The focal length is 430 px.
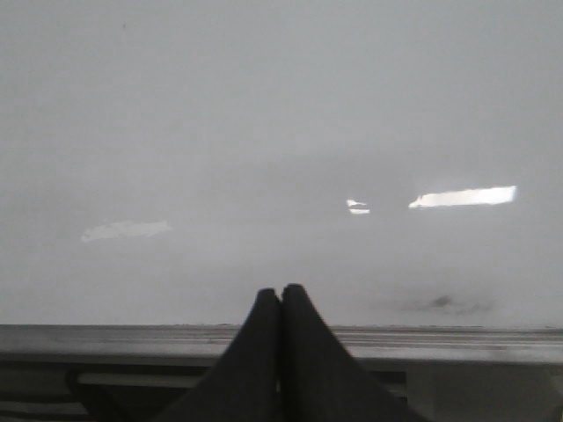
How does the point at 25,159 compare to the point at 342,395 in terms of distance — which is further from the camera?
the point at 25,159

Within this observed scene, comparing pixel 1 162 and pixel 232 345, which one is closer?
pixel 232 345

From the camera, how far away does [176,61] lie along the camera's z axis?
268 mm

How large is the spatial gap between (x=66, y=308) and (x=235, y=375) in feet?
0.865

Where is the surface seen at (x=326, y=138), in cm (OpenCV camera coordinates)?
(2.4, -3.7, 25.2)

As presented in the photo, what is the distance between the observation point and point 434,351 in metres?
0.242

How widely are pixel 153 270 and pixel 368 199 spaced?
0.143 meters

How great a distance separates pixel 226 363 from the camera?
0.252ft

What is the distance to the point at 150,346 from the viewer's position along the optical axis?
0.272 meters

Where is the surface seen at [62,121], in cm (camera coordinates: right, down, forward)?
(-14.8, -5.3, 28.9)

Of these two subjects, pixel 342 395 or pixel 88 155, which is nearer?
pixel 342 395

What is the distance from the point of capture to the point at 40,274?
0.297 metres

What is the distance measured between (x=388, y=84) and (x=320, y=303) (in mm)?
132

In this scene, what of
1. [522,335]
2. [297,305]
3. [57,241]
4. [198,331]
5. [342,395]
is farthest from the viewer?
[57,241]

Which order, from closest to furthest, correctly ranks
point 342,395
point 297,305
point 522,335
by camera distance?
point 342,395, point 297,305, point 522,335

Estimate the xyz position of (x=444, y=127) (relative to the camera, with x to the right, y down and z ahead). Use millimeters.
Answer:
(88, -41, 238)

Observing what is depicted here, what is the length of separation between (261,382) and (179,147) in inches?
8.66

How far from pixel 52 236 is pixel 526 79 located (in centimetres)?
30.4

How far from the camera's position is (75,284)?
0.954 feet

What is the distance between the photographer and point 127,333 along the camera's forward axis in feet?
0.916

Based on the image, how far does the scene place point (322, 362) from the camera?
7.7 centimetres

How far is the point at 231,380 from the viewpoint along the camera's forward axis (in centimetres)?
7.1

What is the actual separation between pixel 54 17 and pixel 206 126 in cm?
12.8
